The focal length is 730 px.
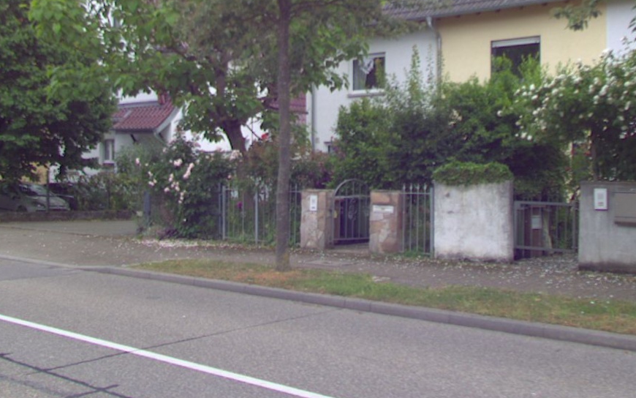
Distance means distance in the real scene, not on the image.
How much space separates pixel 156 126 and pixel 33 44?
674 cm

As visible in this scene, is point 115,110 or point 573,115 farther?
point 115,110

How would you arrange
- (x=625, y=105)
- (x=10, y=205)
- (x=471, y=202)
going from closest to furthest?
(x=625, y=105) < (x=471, y=202) < (x=10, y=205)

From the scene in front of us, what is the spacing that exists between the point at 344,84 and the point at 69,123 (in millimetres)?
9465

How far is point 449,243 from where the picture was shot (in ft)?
38.1

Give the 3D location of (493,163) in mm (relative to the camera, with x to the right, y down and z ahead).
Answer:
(2637, -529, 11143)

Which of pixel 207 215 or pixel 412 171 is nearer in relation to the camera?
pixel 412 171

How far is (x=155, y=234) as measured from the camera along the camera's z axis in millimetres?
15834

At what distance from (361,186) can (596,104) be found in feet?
20.2

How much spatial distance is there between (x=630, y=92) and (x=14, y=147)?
1744 centimetres

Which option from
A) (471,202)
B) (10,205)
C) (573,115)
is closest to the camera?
(573,115)

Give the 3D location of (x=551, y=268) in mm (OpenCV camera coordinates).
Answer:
(3229, 933, 10337)

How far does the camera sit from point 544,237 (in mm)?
12482

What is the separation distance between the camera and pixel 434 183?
480 inches

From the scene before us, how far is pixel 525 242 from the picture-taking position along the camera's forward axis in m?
10.9

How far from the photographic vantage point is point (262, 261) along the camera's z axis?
37.6 ft

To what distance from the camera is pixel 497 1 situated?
64.8 ft

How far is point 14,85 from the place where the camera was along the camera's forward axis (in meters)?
21.1

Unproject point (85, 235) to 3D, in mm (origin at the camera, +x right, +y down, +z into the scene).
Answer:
(-5595, 858, 17366)

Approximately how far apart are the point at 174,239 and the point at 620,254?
29.1ft

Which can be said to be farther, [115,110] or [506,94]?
[115,110]

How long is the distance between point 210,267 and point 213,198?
16.3 feet

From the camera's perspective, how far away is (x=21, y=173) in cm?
2257
